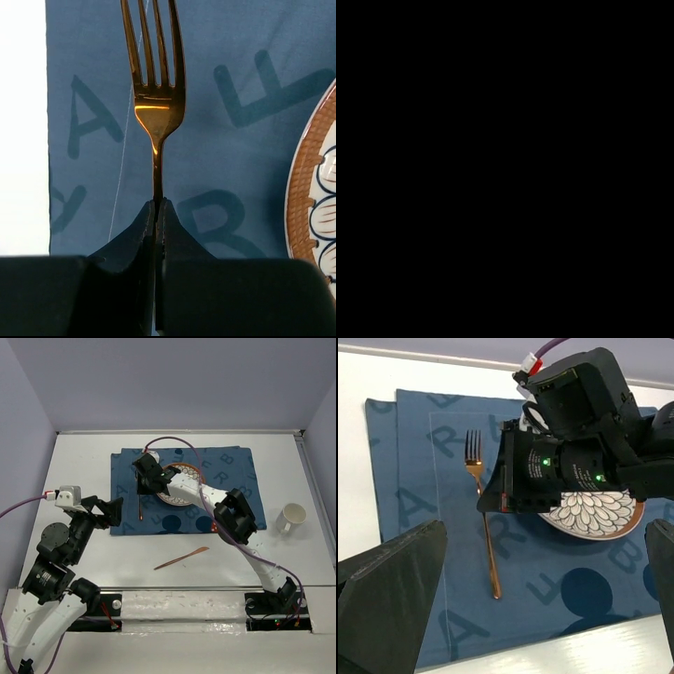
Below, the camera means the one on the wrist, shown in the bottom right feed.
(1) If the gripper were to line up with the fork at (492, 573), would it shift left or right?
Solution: left
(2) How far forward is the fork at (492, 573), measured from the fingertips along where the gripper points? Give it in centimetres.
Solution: 11.4
